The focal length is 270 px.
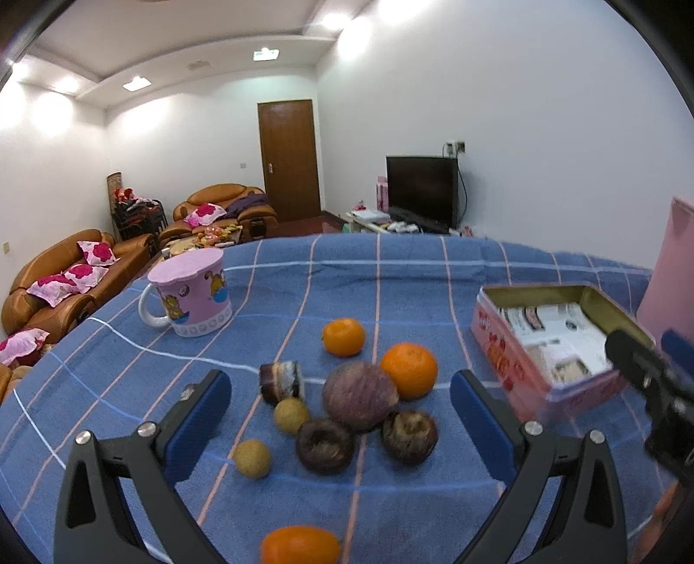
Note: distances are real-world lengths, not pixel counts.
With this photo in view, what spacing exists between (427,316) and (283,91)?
4.598 meters

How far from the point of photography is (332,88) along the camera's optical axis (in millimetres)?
2897

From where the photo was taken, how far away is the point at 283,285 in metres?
0.358

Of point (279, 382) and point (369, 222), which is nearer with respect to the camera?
point (279, 382)

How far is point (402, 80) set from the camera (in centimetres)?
161.9

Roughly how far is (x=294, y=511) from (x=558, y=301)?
1.211 feet

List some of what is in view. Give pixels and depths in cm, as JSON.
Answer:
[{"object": "purple round fruit", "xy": [359, 396], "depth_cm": 15.5}, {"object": "counter", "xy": [433, 278], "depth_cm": 31.9}, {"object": "smaller orange", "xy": [343, 336], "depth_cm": 23.8}, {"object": "pink tin", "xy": [511, 373], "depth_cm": 17.7}, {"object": "pink mug", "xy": [191, 300], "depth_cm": 26.6}]

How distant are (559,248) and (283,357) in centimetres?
133.3

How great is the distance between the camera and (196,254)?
1.004 ft

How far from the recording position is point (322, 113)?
3527 millimetres

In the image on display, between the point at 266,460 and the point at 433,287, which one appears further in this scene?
the point at 433,287

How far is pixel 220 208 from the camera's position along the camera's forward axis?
3091mm

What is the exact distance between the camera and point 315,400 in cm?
20.0

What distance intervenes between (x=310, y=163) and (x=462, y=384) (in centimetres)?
455.6

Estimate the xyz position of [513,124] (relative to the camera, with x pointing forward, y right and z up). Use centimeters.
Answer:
(94.1, 91.0, 89.9)

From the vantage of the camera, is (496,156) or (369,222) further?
(369,222)

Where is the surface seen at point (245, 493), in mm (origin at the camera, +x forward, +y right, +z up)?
(127, -60, -126)

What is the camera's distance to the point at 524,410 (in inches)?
5.98
